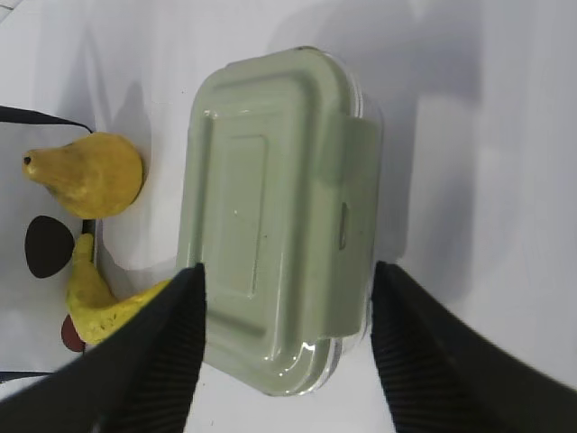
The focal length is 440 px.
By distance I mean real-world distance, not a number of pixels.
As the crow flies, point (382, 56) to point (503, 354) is 7 inches.
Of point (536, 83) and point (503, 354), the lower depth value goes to point (503, 354).
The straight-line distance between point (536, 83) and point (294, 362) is 6 inches.
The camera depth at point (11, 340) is 14 inches.
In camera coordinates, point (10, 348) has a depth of 14 inches.
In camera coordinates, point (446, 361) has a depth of 3 inches.
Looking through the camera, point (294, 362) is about 7 inches away.
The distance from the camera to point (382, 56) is 9 inches.
